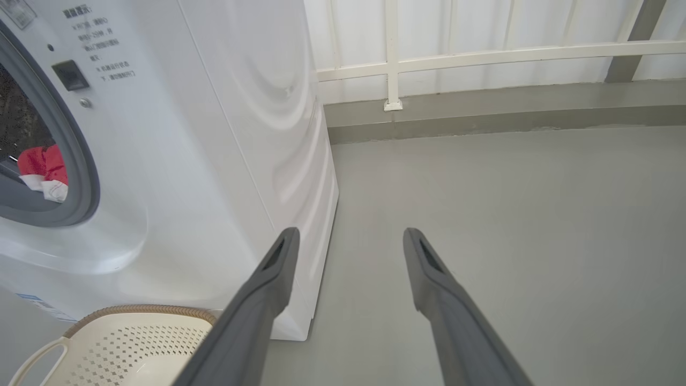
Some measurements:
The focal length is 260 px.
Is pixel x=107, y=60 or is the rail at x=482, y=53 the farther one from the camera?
rail at x=482, y=53
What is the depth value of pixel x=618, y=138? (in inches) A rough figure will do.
30
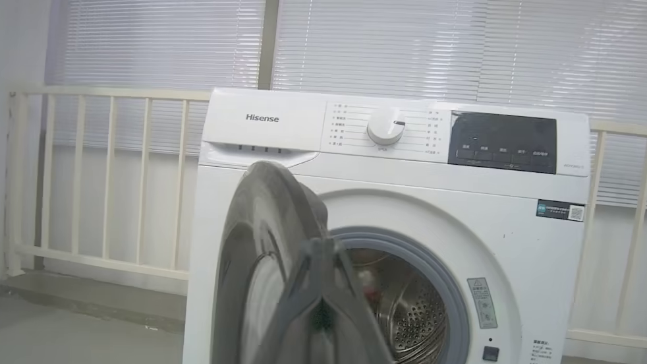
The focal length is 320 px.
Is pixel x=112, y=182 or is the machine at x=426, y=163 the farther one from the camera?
pixel x=112, y=182
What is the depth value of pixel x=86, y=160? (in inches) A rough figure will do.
50
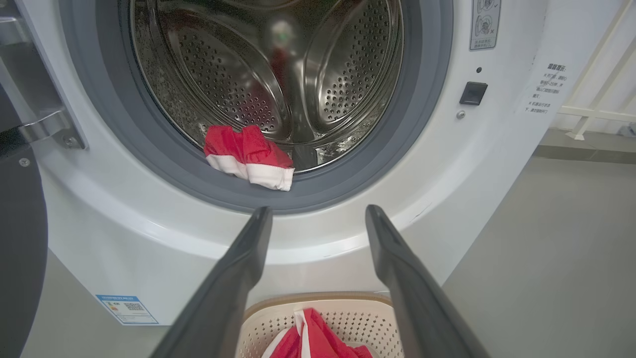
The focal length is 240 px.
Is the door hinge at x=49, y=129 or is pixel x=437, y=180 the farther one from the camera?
pixel x=437, y=180
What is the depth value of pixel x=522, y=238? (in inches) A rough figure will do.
28
